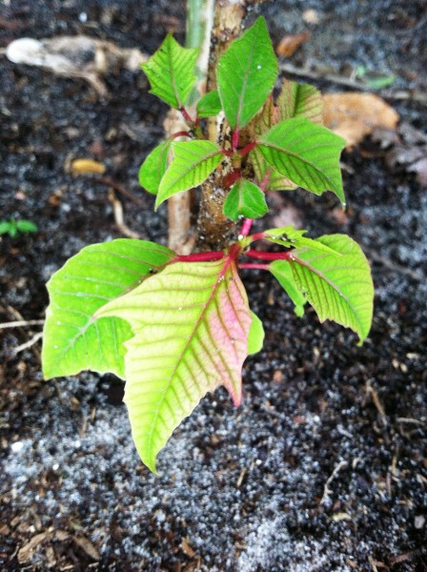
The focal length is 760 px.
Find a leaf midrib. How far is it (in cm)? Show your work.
Position in the image: (184, 352)
Opposite edges: (150, 460), (228, 256)
Size in pixels = √((228 - 150)² + (460 - 256)²) = 218 px
Real size ≈ 8.8 cm
Distance = focal length × real size / size in pixels = 760 × 8.8 / 218 = 30.7 cm
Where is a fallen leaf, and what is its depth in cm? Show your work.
Position in the image: (356, 115)
Opposite edges: (323, 112), (398, 117)
Size in pixels = √((398 - 323)² + (117 - 112)²) = 75 px
Real size ≈ 5.2 cm
Distance = focal length × real size / size in pixels = 760 × 5.2 / 75 = 52.7 cm
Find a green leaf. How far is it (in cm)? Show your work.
Position in the image: (180, 345)
Opposite edges: (142, 459), (214, 261)
Size in pixels = √((214 - 142)² + (459 - 261)²) = 211 px
Real size ≈ 7.9 cm
Distance = focal length × real size / size in pixels = 760 × 7.9 / 211 = 28.5 cm
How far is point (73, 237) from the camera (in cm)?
42.9
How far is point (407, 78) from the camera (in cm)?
57.6
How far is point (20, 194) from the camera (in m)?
0.445
